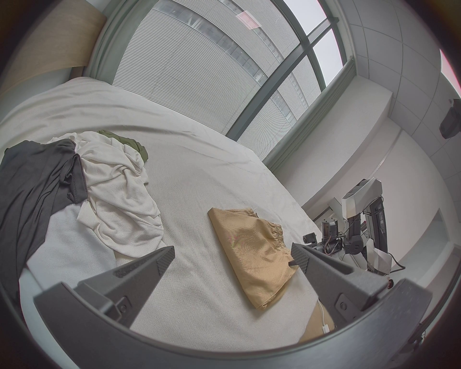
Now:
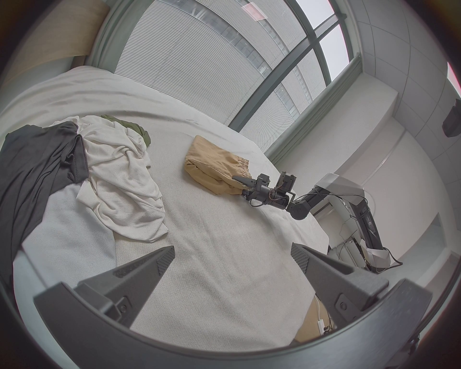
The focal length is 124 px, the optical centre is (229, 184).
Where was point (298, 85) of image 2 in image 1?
[293, 91]
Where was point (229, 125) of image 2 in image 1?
[226, 134]
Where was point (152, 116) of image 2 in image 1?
[149, 130]
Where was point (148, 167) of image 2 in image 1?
[145, 184]
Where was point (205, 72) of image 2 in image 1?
[202, 82]
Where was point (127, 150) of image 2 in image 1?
[124, 169]
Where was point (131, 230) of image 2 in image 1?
[131, 248]
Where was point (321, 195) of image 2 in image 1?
moved
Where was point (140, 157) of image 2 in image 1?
[137, 175]
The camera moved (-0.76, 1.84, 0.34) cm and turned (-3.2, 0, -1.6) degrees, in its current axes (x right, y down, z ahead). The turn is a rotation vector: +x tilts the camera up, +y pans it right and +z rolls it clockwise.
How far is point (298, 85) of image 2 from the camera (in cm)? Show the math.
Same point in image 1: (293, 91)
Lens distortion: too large to triangulate
Estimated depth ~ 118.6 cm
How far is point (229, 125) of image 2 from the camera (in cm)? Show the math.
Same point in image 1: (226, 134)
Lens distortion: small
Corrected for the turn = (226, 134) rotated by (3.2, 0, 1.6) degrees = (227, 126)
Parallax in x = 227 - 229 = -2 px, too small to triangulate
Estimated depth ~ 143.6 cm
